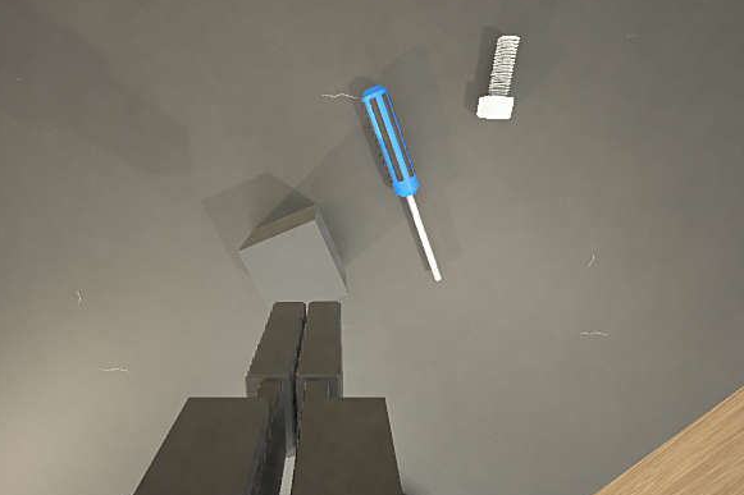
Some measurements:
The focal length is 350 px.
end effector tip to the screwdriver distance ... 4.2 inches
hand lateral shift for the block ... 0.4 inches left
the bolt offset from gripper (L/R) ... 3.6 inches right
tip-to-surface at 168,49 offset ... 3.0 inches left, 4.2 inches up and 3.7 inches forward
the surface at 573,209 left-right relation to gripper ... right
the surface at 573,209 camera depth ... 8.1 inches
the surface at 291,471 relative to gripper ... 1.0 inches left, 7.0 inches down and 4.0 inches forward
